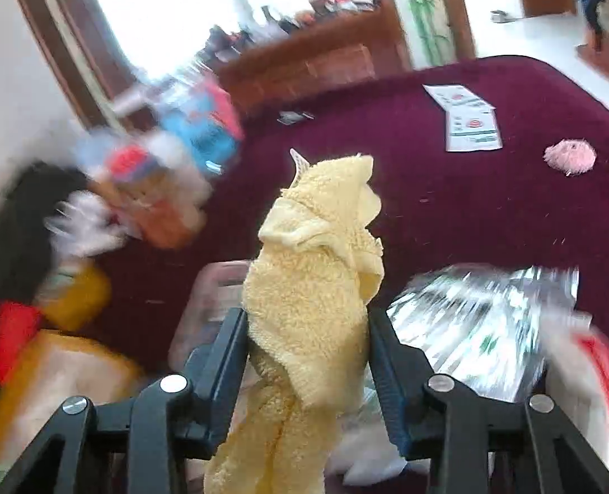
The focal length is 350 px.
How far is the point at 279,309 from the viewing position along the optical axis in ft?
0.351

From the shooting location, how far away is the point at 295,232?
11.7 centimetres

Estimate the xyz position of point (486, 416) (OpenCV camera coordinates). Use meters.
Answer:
(0.043, 0.041, 0.067)

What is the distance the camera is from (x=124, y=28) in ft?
4.019

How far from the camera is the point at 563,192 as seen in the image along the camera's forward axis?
260mm

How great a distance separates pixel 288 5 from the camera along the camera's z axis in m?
1.036

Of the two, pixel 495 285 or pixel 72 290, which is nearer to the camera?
pixel 495 285

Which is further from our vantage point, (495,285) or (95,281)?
(95,281)

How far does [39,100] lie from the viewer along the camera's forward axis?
3.821 feet

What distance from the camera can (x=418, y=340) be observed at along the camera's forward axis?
206 millimetres

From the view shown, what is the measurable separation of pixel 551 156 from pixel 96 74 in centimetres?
165.3

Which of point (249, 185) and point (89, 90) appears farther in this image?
point (89, 90)

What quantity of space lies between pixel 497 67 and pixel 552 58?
2691 millimetres

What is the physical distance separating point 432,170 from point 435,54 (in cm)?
104.6

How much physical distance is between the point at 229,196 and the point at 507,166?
36.2 centimetres

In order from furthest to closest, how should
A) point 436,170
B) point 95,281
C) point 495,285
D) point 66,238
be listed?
point 66,238 → point 95,281 → point 436,170 → point 495,285

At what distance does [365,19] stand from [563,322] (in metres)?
1.108

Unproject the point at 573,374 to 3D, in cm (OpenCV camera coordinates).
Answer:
(13.8, 6.9, 12.9)

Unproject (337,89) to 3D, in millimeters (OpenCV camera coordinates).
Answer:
(62, -297, 601)

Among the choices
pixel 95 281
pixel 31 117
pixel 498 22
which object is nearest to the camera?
pixel 95 281

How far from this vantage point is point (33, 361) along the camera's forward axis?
0.301 m

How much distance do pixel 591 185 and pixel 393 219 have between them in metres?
0.215

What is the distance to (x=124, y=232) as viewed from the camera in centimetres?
50.0
